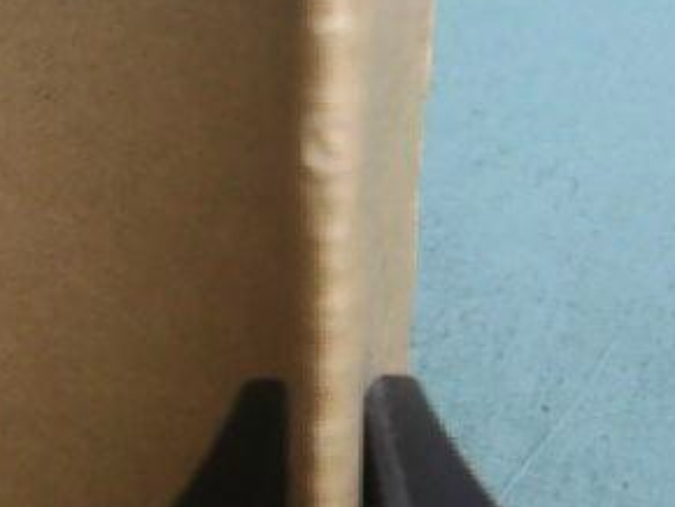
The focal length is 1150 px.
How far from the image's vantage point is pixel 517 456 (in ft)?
1.15

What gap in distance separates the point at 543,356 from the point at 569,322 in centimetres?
1.4

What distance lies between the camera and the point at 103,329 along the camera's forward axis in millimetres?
174

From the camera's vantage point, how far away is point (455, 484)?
9.8cm

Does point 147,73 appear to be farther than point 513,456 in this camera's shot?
No

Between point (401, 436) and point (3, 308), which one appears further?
point (3, 308)

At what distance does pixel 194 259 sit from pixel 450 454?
0.243ft

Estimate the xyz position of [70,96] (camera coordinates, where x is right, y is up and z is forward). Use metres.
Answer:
(-0.038, 0.023, 0.163)

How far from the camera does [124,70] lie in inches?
6.33

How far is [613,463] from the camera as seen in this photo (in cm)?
35.3

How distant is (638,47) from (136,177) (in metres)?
0.26

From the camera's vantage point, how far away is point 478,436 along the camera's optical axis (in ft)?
1.15

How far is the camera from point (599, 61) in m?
0.38

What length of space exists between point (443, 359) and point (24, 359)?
19.6cm

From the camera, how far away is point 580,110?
375 millimetres

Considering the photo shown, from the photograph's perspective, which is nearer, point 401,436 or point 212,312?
point 401,436

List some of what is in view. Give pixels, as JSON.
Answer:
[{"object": "wall", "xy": [359, 5]}]

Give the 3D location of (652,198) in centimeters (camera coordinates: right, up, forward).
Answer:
(10.1, 1.8, 37.1)
